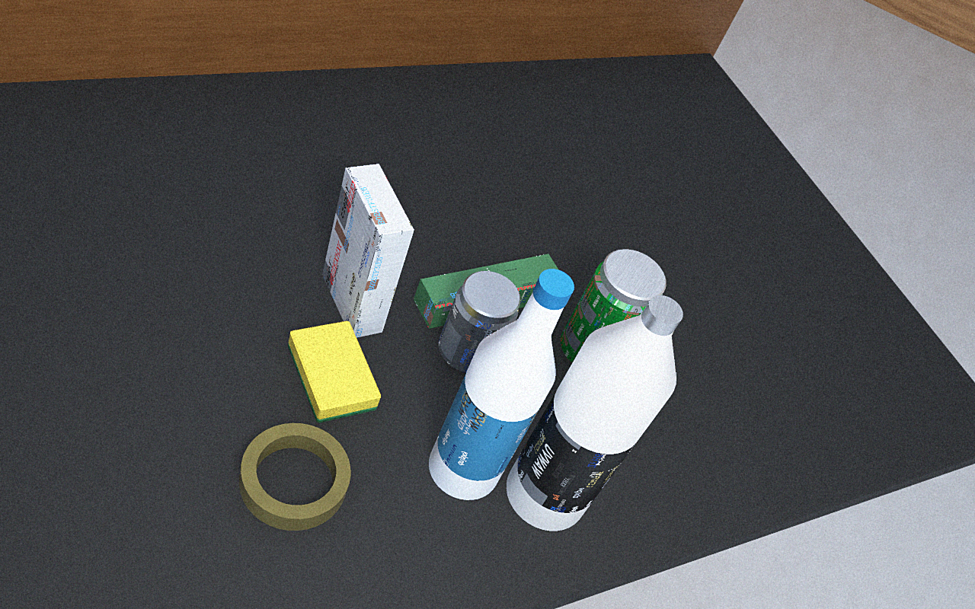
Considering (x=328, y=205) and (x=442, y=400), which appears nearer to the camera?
(x=442, y=400)

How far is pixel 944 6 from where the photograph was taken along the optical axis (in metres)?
3.52

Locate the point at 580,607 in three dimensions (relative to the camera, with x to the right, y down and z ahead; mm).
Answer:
(168, 544, 1721)

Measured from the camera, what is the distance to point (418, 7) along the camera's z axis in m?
1.33

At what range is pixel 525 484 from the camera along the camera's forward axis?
3.126ft

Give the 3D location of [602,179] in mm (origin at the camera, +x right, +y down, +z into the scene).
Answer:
(165, -179, 1366)

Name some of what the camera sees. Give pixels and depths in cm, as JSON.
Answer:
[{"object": "sponge", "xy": [333, 371], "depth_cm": 99.9}]

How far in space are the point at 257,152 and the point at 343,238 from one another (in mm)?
256

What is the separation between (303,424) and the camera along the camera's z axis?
95.3cm

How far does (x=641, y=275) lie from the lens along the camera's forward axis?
104.8 cm

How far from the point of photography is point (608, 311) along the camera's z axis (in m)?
1.05

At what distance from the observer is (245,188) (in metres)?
1.17

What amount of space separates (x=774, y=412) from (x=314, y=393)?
562 mm

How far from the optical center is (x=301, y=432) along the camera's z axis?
0.95 m

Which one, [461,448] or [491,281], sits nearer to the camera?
[461,448]

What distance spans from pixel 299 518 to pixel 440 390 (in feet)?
0.76

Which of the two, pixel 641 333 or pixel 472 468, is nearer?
pixel 641 333

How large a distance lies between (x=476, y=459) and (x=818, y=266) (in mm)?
697
